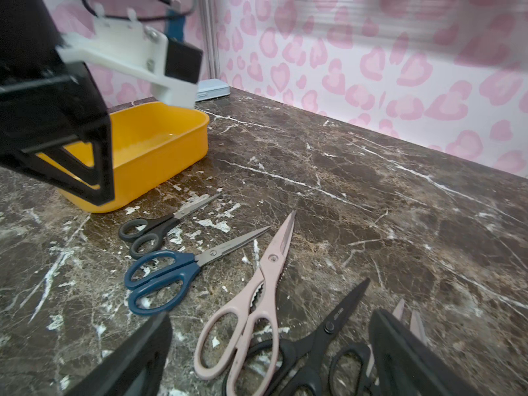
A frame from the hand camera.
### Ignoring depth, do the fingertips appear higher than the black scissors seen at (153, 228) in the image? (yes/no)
no

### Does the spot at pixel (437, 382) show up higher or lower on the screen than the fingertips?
lower

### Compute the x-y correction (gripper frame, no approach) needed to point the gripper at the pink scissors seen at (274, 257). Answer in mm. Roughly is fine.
right 7 / down 83

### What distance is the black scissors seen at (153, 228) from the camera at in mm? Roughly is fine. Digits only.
280

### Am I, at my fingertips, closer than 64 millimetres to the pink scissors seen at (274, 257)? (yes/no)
no

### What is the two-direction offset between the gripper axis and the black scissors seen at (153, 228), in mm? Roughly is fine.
left 145 / down 69

